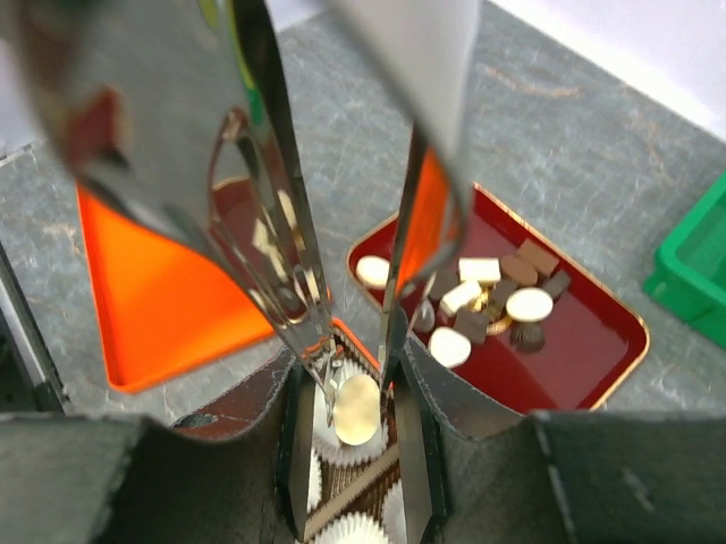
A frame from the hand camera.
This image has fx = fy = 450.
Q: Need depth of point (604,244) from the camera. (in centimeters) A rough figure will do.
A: About 44 centimeters.
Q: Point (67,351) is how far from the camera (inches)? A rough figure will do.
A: Close to 16 inches.
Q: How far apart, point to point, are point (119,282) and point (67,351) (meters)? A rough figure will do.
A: About 0.08 meters apart.
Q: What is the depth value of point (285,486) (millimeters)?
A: Roughly 72 millimeters.
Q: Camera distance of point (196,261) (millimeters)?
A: I'd say 437 millimeters.
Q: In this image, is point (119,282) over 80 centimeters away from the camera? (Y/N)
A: N
